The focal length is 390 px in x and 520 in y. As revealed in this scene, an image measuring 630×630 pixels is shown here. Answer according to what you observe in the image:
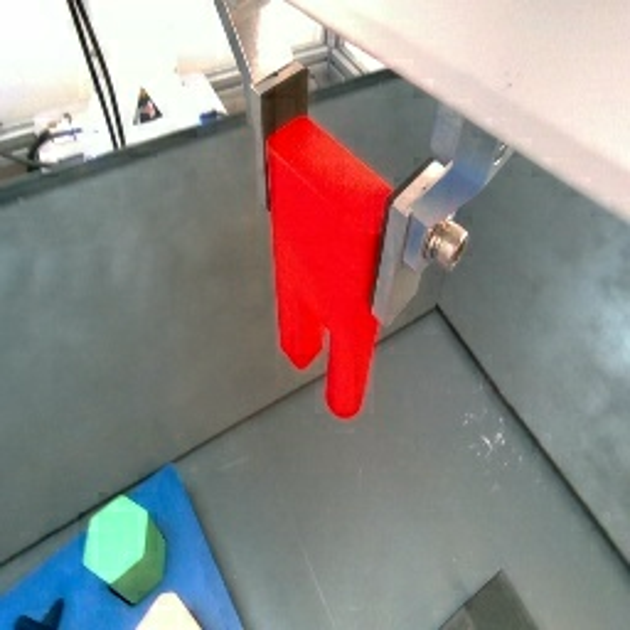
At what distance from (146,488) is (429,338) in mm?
329

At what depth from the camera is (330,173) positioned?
0.134 meters

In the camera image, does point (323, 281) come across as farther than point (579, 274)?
No

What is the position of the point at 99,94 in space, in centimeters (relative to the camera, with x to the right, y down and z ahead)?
(-23.4, -18.8, 42.9)

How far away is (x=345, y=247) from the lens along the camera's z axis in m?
0.131

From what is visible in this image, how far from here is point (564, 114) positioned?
61 millimetres

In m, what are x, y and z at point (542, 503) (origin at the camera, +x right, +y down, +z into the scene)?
(0.229, 0.136, 0.372)

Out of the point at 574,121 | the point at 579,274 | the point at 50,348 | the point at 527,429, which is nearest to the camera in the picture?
the point at 574,121

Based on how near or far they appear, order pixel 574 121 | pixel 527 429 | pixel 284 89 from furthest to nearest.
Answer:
1. pixel 527 429
2. pixel 284 89
3. pixel 574 121

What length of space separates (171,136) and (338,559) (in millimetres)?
325

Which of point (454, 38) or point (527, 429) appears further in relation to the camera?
point (527, 429)

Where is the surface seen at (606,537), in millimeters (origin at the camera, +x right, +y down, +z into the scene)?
(281, 155, 359)

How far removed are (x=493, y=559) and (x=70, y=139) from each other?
65.5cm

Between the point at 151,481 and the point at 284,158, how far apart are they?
0.259m

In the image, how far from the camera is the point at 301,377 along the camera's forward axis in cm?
41.6

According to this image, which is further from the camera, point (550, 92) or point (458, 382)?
point (458, 382)

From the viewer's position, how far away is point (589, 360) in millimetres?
372

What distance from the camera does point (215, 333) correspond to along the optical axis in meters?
0.376

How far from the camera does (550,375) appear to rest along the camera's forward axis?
393 mm

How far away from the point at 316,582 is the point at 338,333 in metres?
0.240

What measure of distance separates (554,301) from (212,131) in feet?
1.199

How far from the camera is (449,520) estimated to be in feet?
1.182

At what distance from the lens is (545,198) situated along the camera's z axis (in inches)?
15.60
